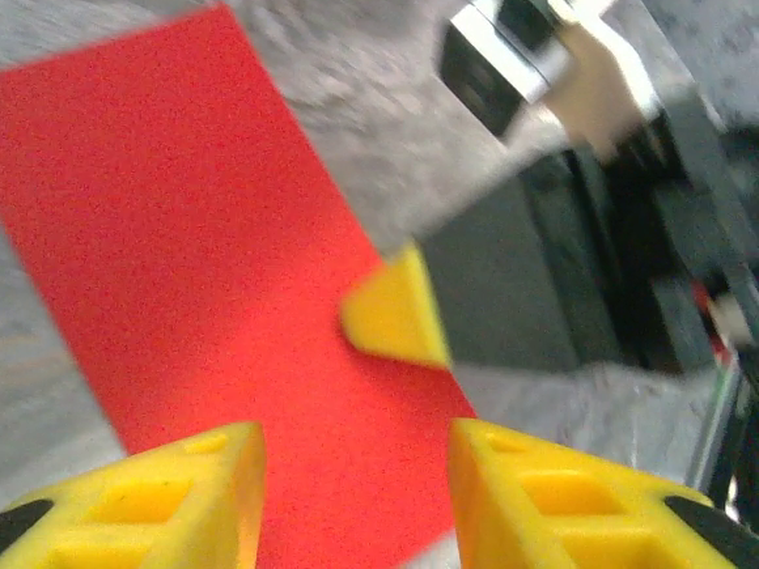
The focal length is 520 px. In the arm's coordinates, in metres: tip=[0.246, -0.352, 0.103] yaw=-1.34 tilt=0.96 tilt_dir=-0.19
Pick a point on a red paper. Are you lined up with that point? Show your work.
Red paper: pixel (183, 229)
Where the gripper would land if lowered vertically: (218, 457)
Offset right in the picture ≈ -0.020 m
Offset up in the picture ≈ 0.072 m
Picture right, in the arm's axes = (cos(yaw), sin(yaw)) = (cos(-1.34), sin(-1.34)) = (0.229, -0.973)
Picture up, in the arm's axes = (-sin(yaw), cos(yaw)) = (0.973, 0.229)
Move = offset right × picture right + offset up × picture up = -0.020 × (0.229, -0.973) + 0.072 × (0.973, 0.229) = (0.065, 0.036) m
Target = tip + move = (0.246, -0.352) + (0.065, 0.036) = (0.311, -0.316) m
Length of the move = √(0.065² + 0.036²) = 0.074 m
Lined up (within 0.02 m)? 0.074 ≥ 0.02, so no
